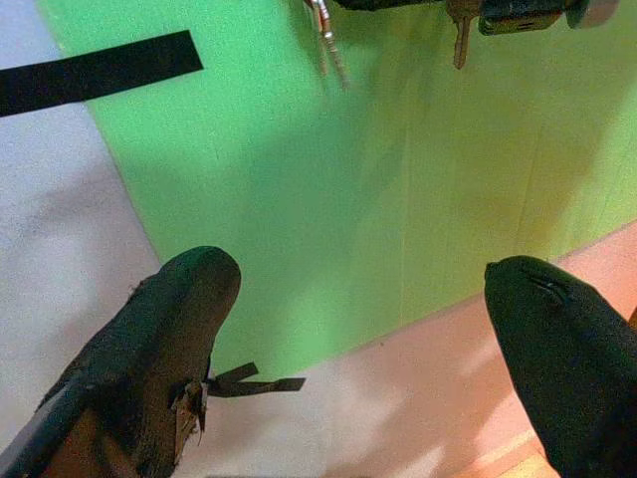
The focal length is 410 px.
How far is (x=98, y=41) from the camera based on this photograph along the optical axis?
0.544 ft

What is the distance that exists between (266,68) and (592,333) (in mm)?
177

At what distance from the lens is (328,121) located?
0.735 feet

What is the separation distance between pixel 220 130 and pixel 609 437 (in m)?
0.193

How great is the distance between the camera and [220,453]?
1.225ft

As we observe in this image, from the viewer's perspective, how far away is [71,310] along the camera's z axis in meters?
0.232

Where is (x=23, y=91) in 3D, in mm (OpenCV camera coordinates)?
(-123, -61, 167)

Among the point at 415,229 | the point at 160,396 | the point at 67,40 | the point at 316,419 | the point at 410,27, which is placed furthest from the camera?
the point at 316,419

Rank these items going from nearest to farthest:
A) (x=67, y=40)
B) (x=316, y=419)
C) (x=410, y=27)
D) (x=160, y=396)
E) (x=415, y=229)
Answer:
(x=160, y=396) < (x=67, y=40) < (x=410, y=27) < (x=415, y=229) < (x=316, y=419)

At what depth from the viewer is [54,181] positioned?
0.190 meters

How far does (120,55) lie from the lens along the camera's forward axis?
0.172m

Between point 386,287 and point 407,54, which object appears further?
point 386,287

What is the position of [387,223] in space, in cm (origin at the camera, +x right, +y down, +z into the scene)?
(4.6, -1.0, 28.6)

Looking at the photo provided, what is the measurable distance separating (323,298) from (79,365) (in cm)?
25.0

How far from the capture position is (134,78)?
0.179 meters

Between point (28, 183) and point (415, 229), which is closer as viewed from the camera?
point (28, 183)

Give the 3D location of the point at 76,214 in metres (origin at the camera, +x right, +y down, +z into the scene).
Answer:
(-0.124, -0.012, 0.203)

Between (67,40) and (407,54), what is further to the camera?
(407,54)

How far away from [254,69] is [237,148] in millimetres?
41

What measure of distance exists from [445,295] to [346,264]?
122 mm

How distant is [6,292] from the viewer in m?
0.211

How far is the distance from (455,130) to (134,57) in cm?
18.5

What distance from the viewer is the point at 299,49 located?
0.196 m
